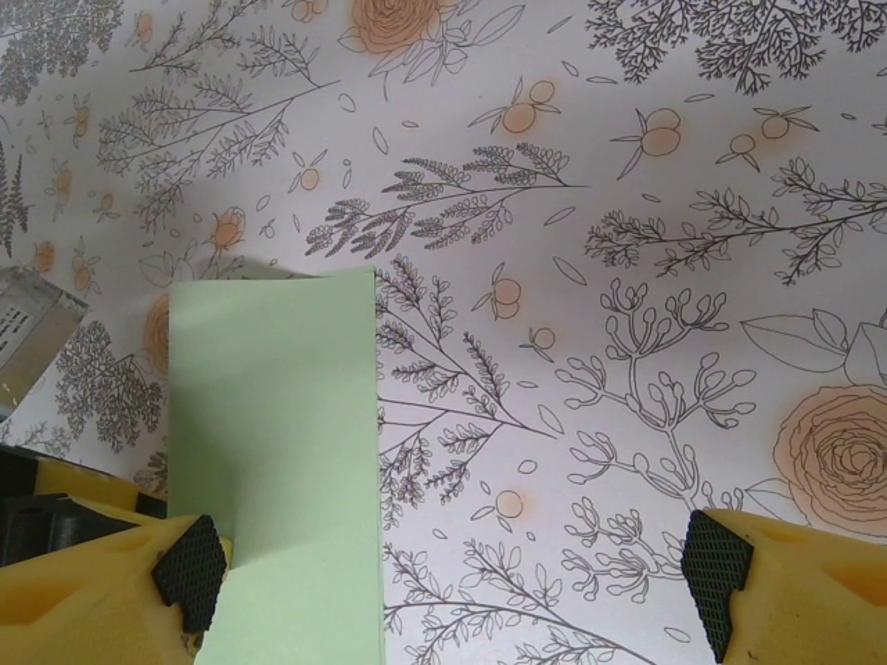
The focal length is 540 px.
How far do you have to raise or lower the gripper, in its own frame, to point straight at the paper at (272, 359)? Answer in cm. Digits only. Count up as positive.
-3.1

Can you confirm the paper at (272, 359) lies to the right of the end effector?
No.

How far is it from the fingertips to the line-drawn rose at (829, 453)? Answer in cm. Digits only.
11.0

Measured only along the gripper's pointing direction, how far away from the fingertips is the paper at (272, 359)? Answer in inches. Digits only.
4.9

